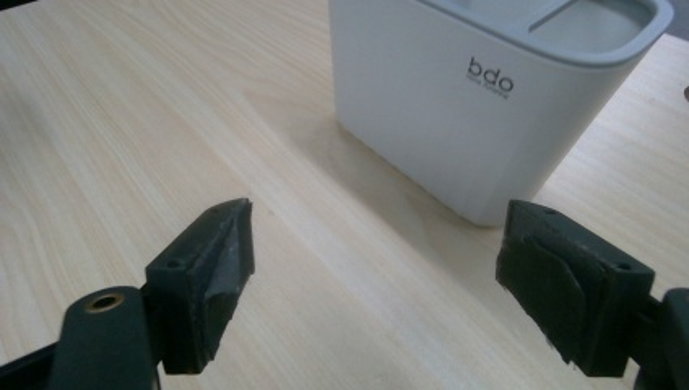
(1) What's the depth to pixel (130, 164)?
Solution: 23.8 cm
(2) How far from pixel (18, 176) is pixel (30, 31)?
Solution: 19.0 cm
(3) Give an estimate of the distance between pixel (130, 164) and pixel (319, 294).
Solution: 15.8 cm
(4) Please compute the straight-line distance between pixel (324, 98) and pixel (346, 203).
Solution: 10.1 cm
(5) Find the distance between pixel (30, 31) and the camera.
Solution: 33.0 cm
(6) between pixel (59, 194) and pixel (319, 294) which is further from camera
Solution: pixel (59, 194)
